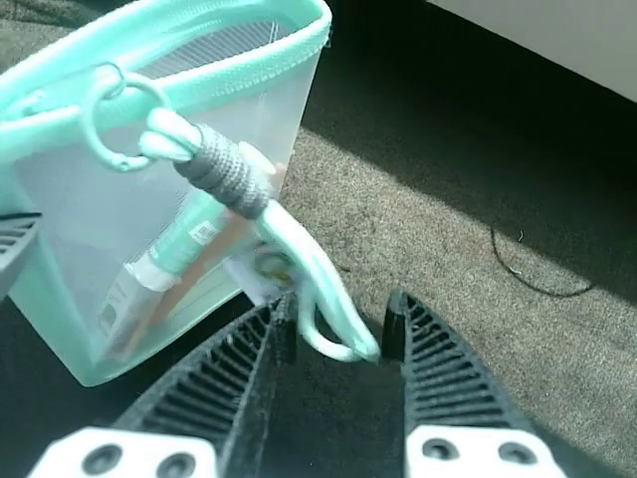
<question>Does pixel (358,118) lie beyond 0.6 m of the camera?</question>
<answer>no</answer>
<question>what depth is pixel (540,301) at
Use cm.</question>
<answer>Roughly 32.4 cm.</answer>
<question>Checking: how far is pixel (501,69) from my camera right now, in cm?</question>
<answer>38.3 cm.</answer>
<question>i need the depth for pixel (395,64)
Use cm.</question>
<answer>Roughly 38.1 cm.</answer>
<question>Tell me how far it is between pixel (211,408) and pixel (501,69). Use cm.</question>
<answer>Just about 38.4 cm.</answer>
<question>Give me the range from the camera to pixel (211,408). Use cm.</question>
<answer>The depth is 8.6 cm.</answer>
